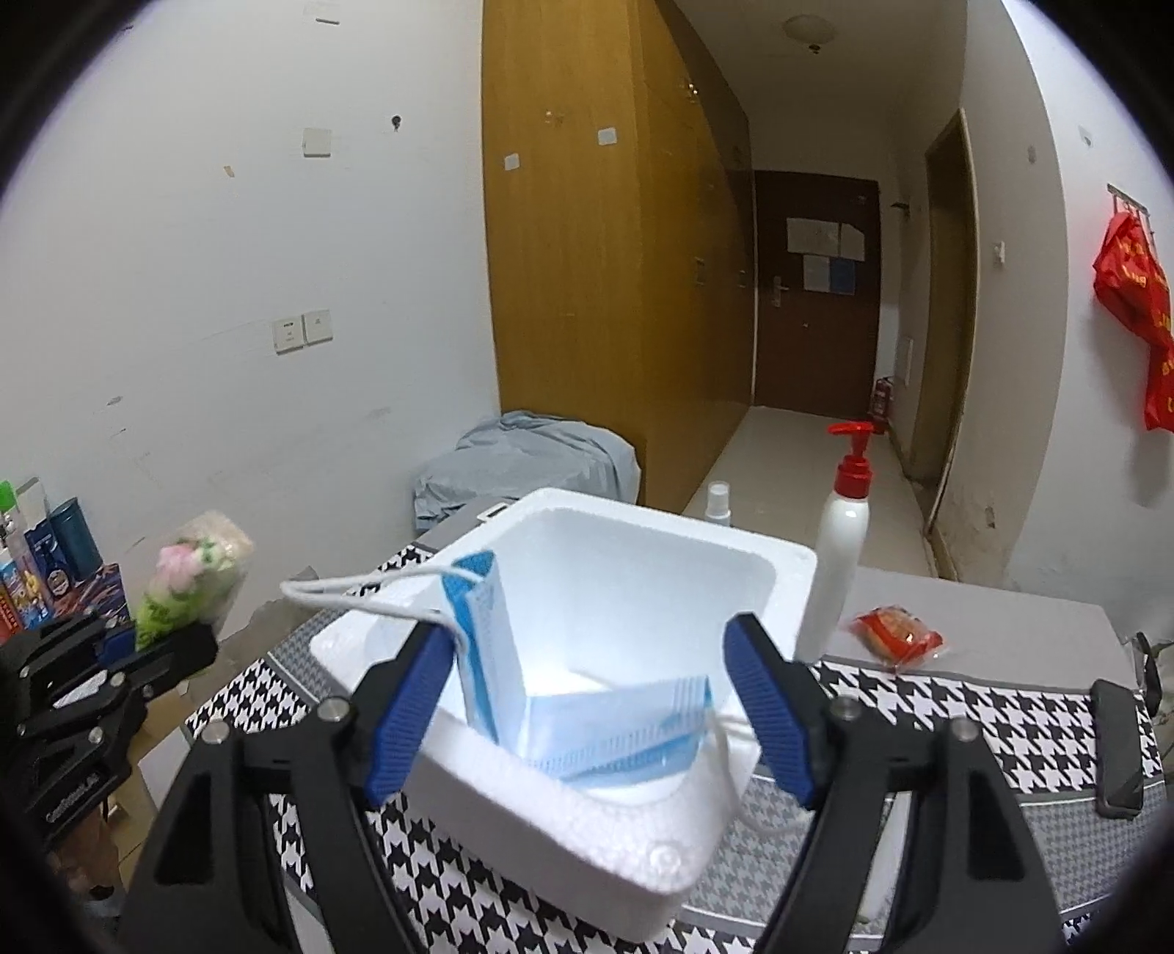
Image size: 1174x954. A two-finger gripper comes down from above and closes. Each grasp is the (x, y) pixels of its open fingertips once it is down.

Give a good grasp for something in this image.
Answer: [[878, 663], [945, 639]]

